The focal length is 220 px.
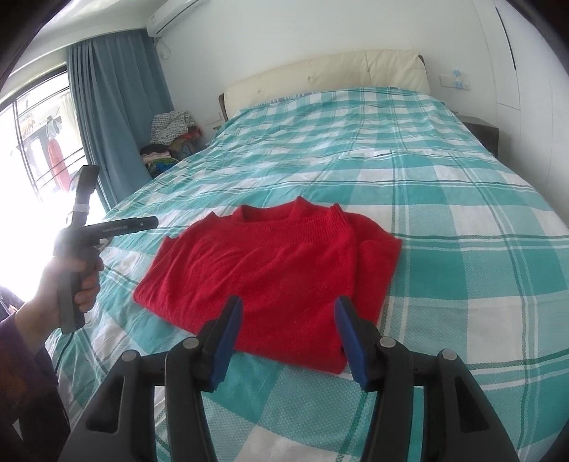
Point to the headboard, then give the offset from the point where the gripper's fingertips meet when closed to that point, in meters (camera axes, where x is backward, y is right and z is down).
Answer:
(330, 76), offset (-1.052, 0.299, -1.206)

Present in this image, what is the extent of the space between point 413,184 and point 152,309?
0.51 m

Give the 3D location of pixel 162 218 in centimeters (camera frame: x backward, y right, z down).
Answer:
(-58.8, -38.2, -7.8)

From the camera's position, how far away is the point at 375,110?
3.309ft

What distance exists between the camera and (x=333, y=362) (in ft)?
0.58

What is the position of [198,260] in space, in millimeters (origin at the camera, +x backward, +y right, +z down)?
(-359, -154, 29)

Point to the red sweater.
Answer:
(263,273)

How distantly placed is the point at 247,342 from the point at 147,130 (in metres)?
2.63

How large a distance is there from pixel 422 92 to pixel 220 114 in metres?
1.85

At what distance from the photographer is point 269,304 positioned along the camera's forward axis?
0.803 ft

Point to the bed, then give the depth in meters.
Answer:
(462, 227), 0.239 meters

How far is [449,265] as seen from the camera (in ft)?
0.69

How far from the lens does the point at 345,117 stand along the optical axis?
104.1 centimetres

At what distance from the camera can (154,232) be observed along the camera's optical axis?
0.53 metres

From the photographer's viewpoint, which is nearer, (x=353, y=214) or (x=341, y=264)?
(x=341, y=264)

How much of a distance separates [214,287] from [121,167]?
205.1 cm

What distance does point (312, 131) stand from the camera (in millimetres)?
1025

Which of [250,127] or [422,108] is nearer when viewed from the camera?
[422,108]

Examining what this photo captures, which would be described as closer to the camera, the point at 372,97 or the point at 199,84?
the point at 372,97

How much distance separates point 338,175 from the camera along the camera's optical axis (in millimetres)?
479
